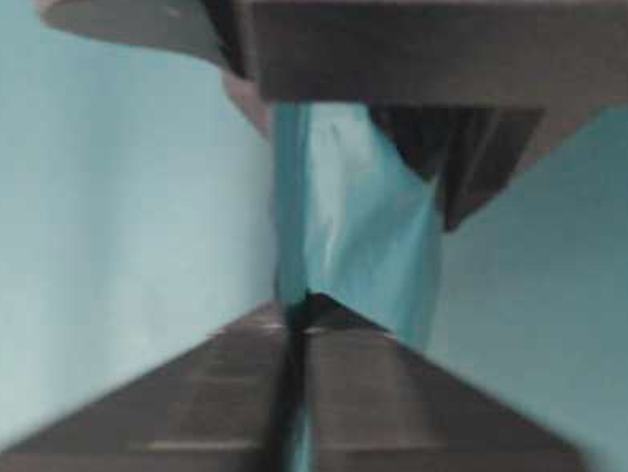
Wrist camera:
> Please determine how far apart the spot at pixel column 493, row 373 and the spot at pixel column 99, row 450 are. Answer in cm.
25.1cm
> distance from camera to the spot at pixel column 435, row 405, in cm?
10.2cm
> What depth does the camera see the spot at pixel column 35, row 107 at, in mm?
313mm
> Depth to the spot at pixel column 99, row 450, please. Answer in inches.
3.6in
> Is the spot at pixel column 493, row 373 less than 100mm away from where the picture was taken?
no
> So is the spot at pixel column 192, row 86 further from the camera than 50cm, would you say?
no
